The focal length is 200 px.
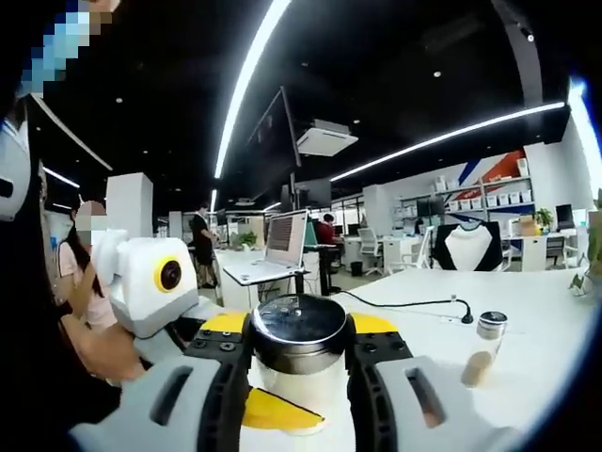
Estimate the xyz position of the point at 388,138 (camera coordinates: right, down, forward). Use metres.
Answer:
(1.885, -1.801, 3.542)

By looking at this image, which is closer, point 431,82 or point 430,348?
point 430,348

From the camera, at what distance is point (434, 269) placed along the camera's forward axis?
37.06 inches

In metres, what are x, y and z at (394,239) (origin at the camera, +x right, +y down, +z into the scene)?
(1.707, 0.252, 3.225)

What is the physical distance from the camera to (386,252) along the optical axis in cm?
328.3

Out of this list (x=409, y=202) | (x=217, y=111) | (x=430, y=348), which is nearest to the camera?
(x=430, y=348)

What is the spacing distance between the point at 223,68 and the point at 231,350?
2.635m

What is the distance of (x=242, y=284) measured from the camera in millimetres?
646

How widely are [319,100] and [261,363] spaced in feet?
10.246

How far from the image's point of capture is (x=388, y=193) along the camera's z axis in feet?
18.977

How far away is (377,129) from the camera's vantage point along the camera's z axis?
3.236 metres

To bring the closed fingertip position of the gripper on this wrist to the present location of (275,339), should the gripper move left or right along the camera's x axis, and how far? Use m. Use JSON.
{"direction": "left", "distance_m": 0.023}

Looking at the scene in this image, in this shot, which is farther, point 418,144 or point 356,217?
point 356,217

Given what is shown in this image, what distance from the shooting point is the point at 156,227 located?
15.514 ft

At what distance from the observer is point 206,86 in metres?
1.908

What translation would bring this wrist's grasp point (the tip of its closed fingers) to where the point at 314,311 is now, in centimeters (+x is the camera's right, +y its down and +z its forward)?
(-0.2, -0.4, -1.8)

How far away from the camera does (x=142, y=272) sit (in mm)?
96

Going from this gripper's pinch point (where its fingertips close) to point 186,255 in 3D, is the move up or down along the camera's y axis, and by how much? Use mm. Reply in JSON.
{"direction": "up", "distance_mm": 31}

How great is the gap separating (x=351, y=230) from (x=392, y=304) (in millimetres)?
5590

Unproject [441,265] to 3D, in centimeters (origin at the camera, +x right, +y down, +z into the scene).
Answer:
(85.6, 23.7, 94.4)

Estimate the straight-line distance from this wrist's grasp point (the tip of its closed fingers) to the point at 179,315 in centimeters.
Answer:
11.3

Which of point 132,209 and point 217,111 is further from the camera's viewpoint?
point 132,209

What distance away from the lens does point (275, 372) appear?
0.282 ft

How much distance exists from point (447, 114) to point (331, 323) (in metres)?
4.013

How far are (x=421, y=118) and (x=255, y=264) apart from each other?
3645 mm

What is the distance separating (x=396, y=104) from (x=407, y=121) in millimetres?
594

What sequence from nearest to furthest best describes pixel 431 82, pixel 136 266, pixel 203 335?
pixel 203 335, pixel 136 266, pixel 431 82
